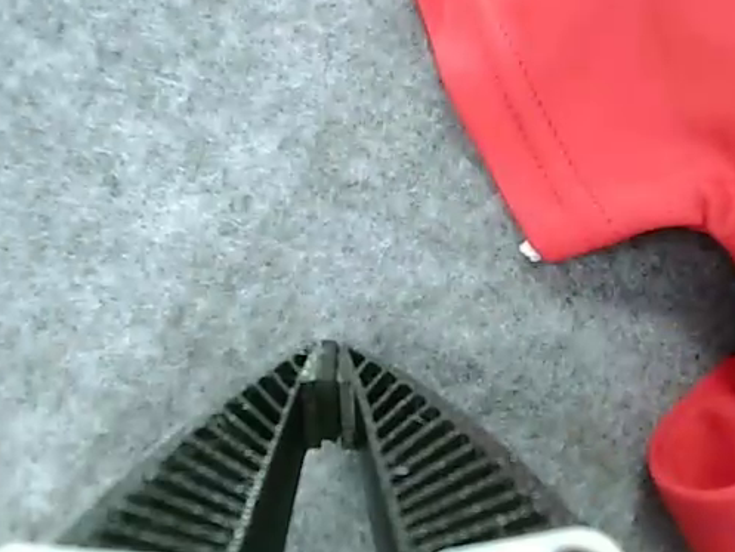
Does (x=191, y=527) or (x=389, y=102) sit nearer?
(x=191, y=527)

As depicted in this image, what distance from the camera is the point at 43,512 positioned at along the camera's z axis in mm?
134

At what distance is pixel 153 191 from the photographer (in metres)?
0.146

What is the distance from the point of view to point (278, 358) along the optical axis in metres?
0.142

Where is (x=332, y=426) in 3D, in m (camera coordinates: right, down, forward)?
(-0.006, 0.027, 0.121)

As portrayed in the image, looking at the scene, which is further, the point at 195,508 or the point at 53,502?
the point at 53,502

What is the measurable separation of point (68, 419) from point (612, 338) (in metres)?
0.114

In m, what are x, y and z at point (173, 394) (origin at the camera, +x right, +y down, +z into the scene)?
(-0.040, 0.024, 0.139)

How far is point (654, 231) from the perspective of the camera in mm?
151

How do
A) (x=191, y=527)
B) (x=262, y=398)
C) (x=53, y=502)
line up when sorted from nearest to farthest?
(x=191, y=527) < (x=262, y=398) < (x=53, y=502)

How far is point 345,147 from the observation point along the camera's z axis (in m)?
0.150

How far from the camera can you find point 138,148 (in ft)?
0.484

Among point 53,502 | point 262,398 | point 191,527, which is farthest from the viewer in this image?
point 53,502

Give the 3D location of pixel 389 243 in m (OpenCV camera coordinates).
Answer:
(0.005, -0.007, 0.147)

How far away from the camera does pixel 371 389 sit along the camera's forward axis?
0.376ft

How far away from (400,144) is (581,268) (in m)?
0.049

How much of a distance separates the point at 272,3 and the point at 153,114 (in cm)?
3.9

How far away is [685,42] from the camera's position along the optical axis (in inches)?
5.29

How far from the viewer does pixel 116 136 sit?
0.485 ft

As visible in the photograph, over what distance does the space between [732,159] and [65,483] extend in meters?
0.145

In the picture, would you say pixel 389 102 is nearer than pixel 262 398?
No

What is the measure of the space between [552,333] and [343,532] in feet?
0.195

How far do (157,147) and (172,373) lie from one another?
5.0 centimetres
